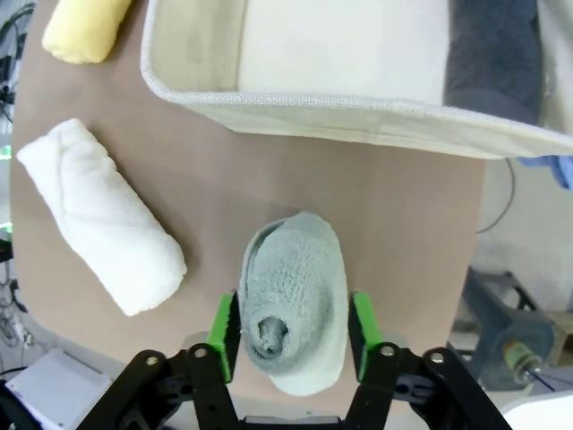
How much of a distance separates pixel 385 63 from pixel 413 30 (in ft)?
0.151

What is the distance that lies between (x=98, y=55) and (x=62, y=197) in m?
0.151

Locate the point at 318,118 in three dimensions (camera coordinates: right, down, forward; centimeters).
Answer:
(1.8, -6.1, 18.3)

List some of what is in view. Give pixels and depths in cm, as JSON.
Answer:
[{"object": "cone", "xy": [296, 295], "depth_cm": 12.8}]

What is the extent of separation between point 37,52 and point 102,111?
7.28 inches

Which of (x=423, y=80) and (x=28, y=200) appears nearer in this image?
(x=423, y=80)

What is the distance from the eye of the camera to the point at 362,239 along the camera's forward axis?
0.970ft

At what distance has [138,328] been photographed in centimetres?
35.5

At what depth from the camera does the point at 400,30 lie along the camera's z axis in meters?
0.251

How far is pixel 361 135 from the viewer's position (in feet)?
0.796

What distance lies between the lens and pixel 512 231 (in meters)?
1.108

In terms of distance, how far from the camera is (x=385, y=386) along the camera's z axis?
0.084 meters

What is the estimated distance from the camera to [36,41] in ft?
1.012

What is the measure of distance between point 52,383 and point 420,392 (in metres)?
2.014

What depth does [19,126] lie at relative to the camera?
0.335 meters

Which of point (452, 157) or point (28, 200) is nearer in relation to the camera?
point (452, 157)

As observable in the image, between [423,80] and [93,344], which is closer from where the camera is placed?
[423,80]

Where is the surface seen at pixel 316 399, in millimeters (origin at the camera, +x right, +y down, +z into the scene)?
(34, 203, 334)
